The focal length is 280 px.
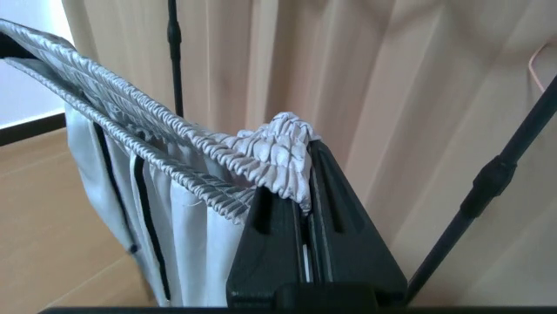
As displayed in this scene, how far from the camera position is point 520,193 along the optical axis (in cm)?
51.2

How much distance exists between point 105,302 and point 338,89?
3.258 feet

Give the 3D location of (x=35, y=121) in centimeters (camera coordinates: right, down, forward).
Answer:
(-140.0, -21.2, 160.1)

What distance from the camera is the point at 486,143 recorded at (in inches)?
19.94

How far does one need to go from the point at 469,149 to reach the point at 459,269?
31.1cm

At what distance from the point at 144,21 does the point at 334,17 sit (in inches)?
23.96

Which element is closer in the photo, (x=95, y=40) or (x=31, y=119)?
(x=95, y=40)

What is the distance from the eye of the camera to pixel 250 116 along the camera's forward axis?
834 mm

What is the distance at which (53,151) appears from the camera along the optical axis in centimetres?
145.9

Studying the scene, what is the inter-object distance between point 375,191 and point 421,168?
135 millimetres

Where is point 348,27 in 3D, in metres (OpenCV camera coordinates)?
(0.139, -0.258, 0.555)

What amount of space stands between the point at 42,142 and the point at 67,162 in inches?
10.29

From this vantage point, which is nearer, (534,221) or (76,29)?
(534,221)

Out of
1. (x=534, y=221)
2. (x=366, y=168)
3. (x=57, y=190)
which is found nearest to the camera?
(x=534, y=221)

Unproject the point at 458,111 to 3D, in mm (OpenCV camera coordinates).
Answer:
(331, -87, 515)

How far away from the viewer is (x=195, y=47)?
32.77 inches

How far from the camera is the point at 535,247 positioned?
53.9 centimetres

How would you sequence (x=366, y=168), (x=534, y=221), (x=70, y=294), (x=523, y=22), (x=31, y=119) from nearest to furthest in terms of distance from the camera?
1. (x=523, y=22)
2. (x=534, y=221)
3. (x=366, y=168)
4. (x=70, y=294)
5. (x=31, y=119)

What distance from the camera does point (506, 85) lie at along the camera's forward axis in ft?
1.48

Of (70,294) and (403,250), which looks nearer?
(403,250)

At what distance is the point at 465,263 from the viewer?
0.64 meters

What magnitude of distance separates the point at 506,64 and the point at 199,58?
74.5 centimetres

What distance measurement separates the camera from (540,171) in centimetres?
48.0
